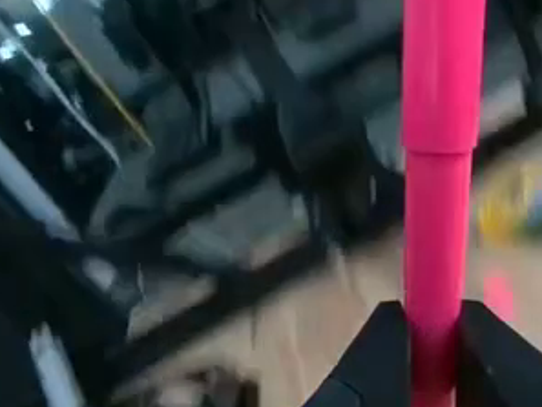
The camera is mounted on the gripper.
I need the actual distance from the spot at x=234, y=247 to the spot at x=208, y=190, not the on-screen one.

18 cm

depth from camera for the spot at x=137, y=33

345 cm

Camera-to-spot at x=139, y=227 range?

103 cm

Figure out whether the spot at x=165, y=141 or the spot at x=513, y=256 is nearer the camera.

the spot at x=513, y=256

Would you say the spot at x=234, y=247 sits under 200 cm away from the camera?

yes

